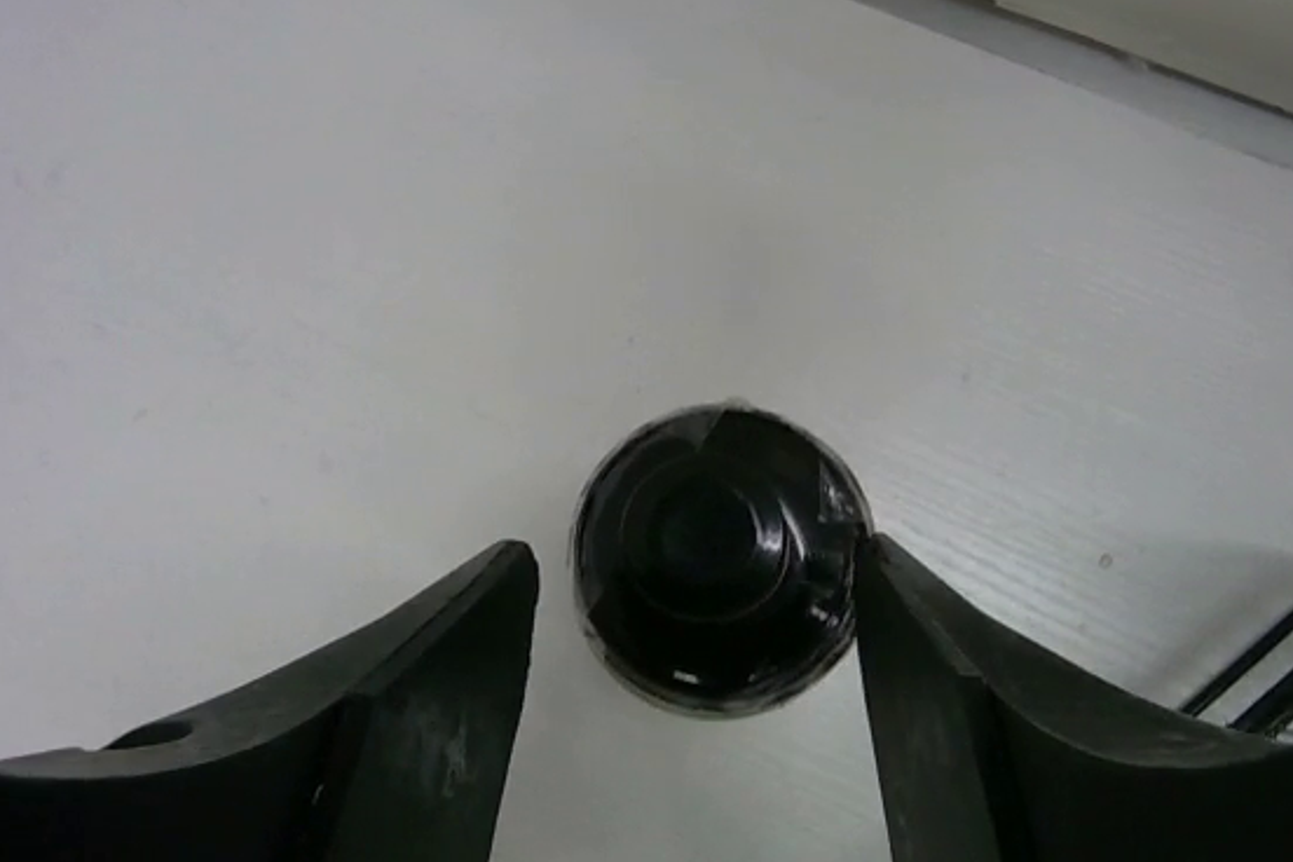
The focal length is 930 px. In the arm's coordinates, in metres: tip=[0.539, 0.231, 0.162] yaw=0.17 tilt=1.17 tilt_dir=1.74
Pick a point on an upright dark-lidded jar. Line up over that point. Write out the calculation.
Upright dark-lidded jar: at (717, 549)
Where the gripper would land: (694, 560)
Offset right in the picture: about 0.004 m
Offset up in the picture: about 0.002 m
Picture right, in the arm's axes = (cos(yaw), sin(yaw)) = (cos(0.17), sin(0.17)) = (0.986, 0.169)
Picture up, in the arm's axes = (-sin(yaw), cos(yaw)) = (-0.169, 0.986)
Move = offset right * picture right + offset up * picture up = 0.004 * (0.986, 0.169) + 0.002 * (-0.169, 0.986) = (0.004, 0.003) m
New position = tip + move = (0.539, 0.231) + (0.004, 0.003) = (0.543, 0.234) m
Distance to move = sqrt(0.004^2 + 0.003^2) = 0.005 m
Lined up before the move (within 0.02 m)? 0.005 < 0.02, so yes
